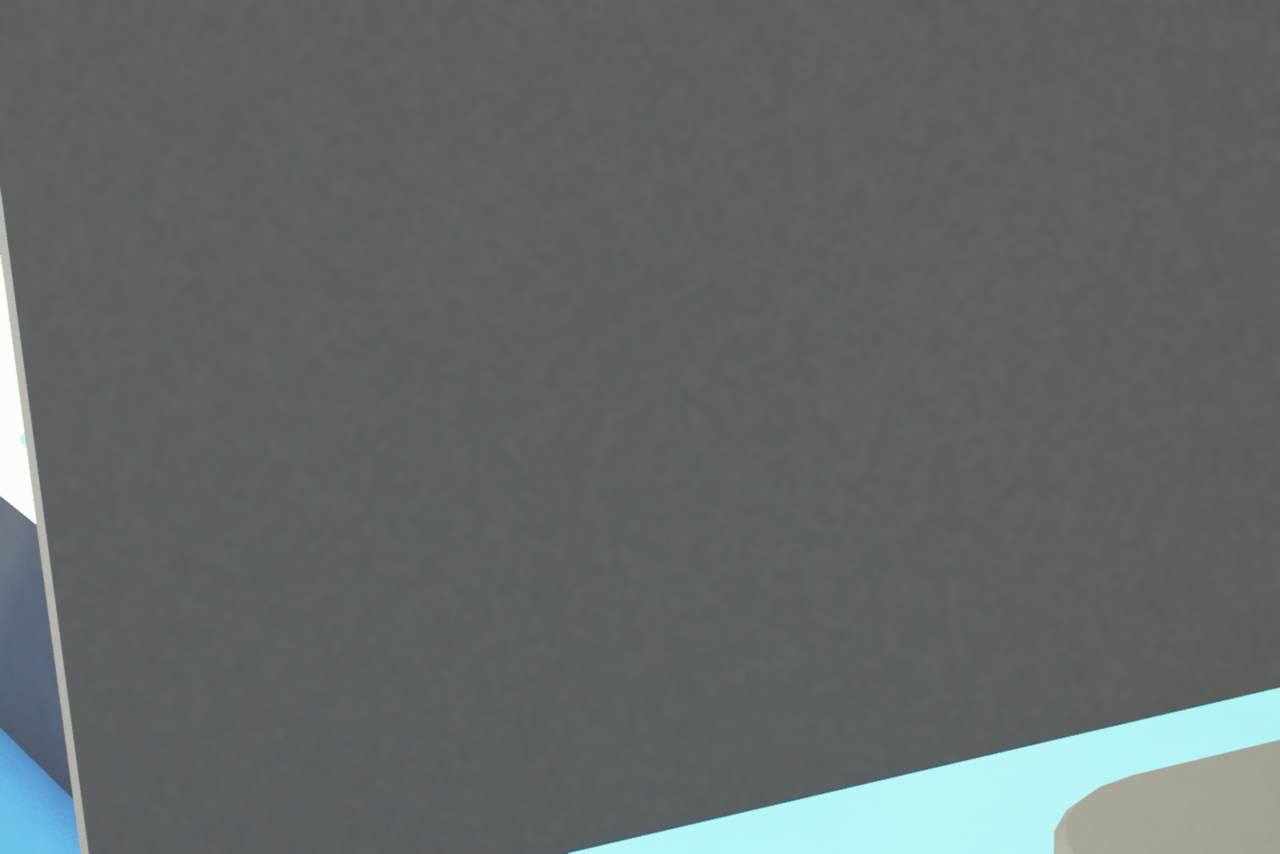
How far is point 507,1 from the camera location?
0.303 m

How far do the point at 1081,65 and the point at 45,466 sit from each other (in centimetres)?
13.3

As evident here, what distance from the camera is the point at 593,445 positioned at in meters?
0.325

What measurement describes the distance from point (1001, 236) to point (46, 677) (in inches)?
71.92

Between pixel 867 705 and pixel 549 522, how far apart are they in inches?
2.11

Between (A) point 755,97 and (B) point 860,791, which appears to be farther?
(B) point 860,791

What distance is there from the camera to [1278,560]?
0.369 m

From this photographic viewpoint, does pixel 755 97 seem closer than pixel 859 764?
Yes

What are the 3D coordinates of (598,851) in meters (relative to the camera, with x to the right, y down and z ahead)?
(-0.007, 0.076, 0.488)

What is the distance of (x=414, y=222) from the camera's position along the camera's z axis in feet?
1.009

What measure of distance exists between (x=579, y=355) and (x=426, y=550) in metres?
0.029

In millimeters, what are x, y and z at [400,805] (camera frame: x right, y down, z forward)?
(-29, 46, 332)

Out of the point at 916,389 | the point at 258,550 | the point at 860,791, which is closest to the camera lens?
the point at 258,550

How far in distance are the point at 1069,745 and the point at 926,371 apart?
196 millimetres

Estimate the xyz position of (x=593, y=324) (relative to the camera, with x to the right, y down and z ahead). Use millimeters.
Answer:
(-5, -12, 320)

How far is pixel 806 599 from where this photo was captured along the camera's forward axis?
34.3cm

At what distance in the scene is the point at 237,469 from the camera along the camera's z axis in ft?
1.016

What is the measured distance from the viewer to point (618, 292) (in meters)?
0.320

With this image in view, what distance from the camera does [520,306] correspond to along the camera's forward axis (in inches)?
12.43

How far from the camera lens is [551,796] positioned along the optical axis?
0.339 metres

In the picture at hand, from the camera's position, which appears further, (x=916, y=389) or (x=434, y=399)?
(x=916, y=389)

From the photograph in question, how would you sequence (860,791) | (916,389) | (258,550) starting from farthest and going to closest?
(860,791) → (916,389) → (258,550)
